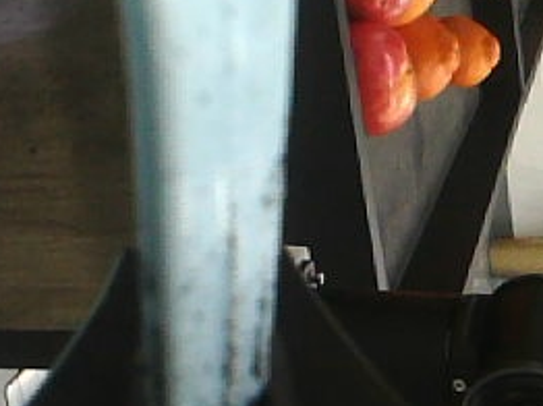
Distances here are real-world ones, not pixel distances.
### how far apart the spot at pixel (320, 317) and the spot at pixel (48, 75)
835 millimeters

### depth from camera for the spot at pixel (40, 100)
911 millimeters

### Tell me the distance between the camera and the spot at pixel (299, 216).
854 millimeters

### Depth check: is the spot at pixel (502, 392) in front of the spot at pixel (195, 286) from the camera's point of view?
no

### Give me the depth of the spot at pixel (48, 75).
900 millimeters

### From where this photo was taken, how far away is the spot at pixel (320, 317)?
100 millimeters

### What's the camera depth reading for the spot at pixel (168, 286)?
85 millimeters

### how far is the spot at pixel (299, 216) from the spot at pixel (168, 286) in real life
770 millimeters

